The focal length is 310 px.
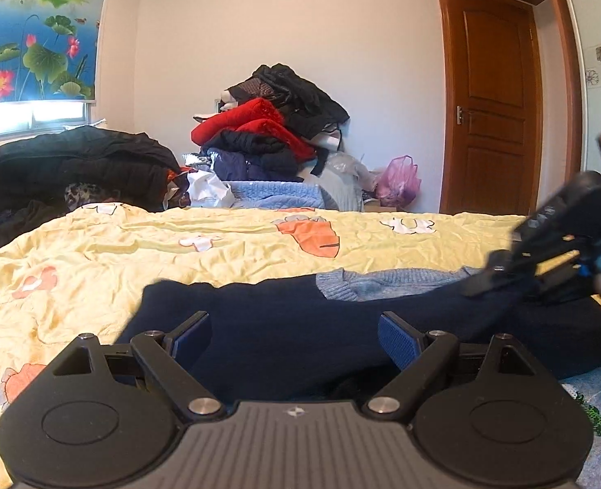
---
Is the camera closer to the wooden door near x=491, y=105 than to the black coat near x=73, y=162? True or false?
false

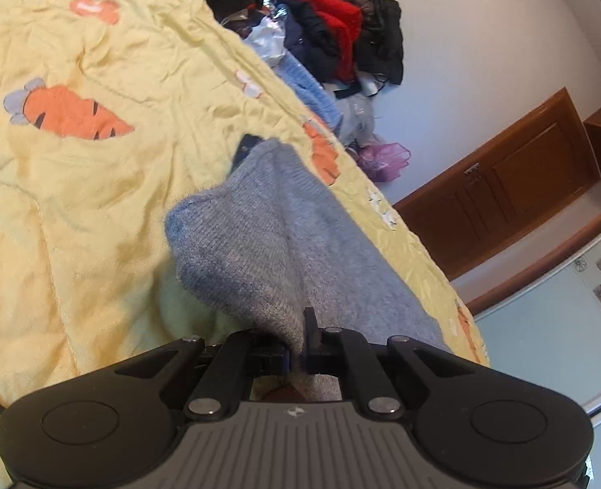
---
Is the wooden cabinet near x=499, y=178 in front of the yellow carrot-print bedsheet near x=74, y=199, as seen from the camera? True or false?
false

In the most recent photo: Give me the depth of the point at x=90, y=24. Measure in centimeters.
about 18.4 cm

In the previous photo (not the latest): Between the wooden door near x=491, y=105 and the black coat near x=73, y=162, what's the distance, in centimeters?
about 253.6 cm

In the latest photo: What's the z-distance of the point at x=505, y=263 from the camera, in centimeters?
about 222.9 cm

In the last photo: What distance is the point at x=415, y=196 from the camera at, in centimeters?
about 230.0 cm

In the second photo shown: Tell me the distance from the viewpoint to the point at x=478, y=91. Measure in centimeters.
about 181.6 cm

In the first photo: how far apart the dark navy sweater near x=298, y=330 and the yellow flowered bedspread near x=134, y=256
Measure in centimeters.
about 25.5 cm

